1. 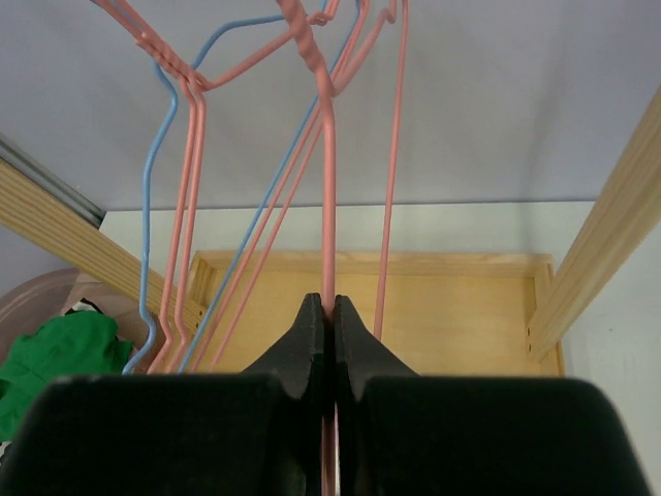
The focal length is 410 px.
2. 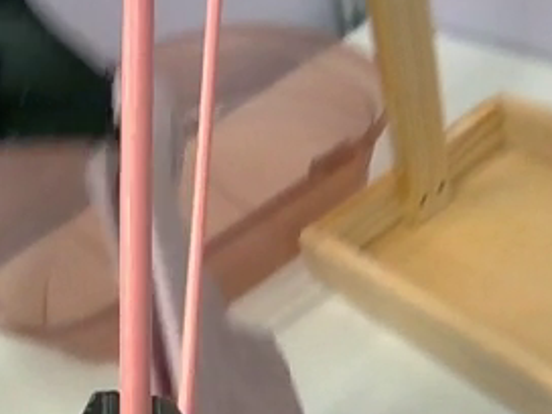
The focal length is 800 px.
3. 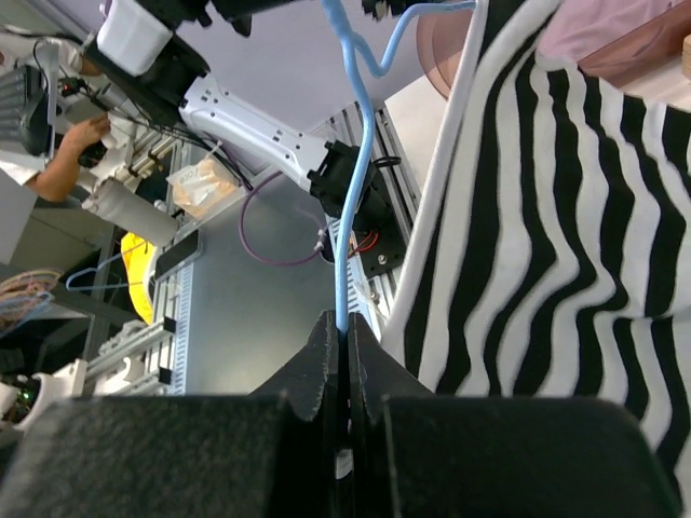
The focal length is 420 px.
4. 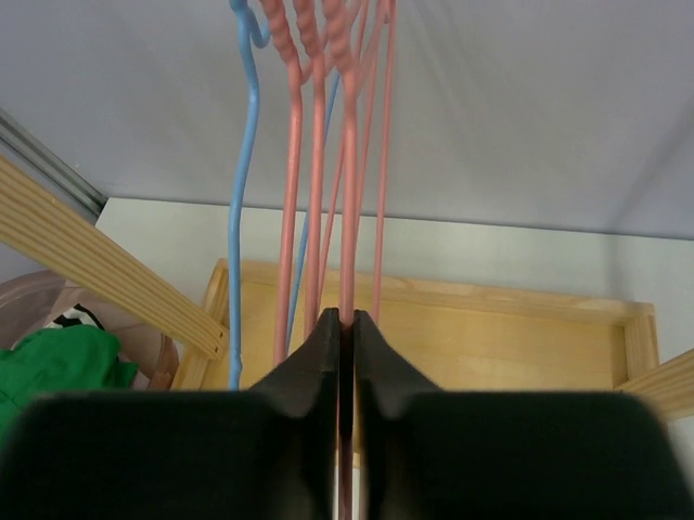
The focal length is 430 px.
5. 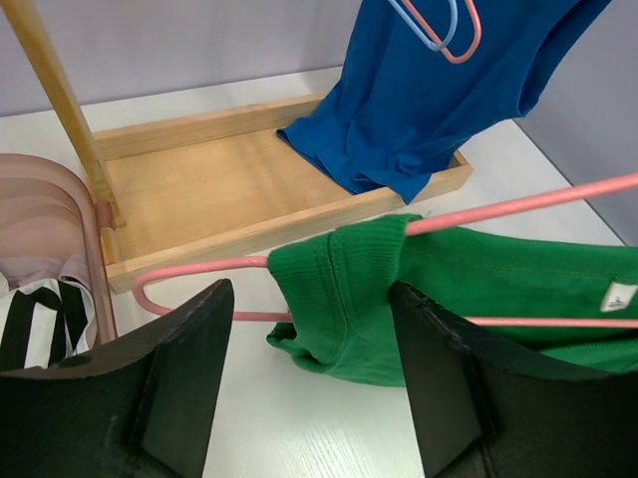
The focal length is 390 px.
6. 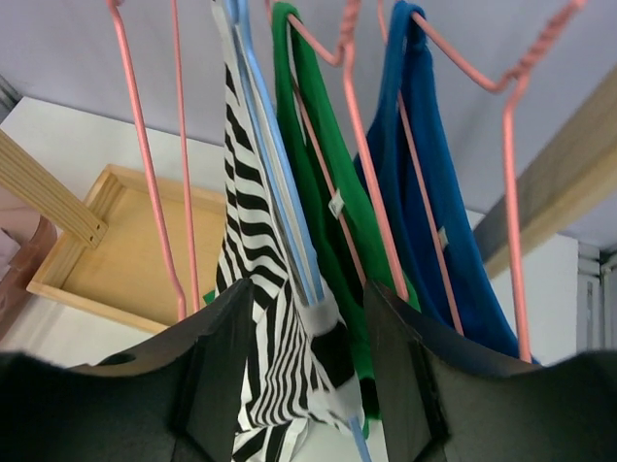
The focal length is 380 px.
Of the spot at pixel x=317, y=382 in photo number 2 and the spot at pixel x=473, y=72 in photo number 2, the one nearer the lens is the spot at pixel x=317, y=382 in photo number 2.
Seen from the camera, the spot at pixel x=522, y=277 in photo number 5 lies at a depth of 6.3 in.
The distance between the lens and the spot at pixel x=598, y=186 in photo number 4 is 20.4 in.
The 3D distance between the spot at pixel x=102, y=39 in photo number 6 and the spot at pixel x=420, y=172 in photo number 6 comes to 21.6 in.
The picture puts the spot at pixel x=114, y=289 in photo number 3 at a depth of 100.2 in.
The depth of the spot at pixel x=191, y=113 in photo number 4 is 21.0 in.
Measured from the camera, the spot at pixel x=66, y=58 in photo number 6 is 25.0 in away.
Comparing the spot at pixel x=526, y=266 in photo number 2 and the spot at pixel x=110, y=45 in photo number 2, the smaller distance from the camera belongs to the spot at pixel x=526, y=266 in photo number 2.
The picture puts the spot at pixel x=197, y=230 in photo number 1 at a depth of 31.4 in.
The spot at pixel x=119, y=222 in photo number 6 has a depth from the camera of 25.7 in.
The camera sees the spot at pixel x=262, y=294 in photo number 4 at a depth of 24.9 in.
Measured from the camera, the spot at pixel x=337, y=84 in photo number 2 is 31.8 in away.
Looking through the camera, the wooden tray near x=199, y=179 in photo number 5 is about 23.5 in away.
